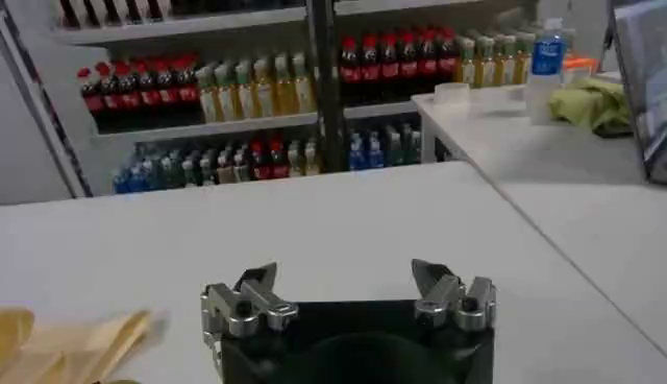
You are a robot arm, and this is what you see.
Tell me the distance between the camera and the point at <180, 159>. Use cm. 143.3
Estimate the distance between the camera and the point at <319, 263>. Use cm. 39.7
Give me the range from the camera to the point at <224, 148>. Use cm. 152.7
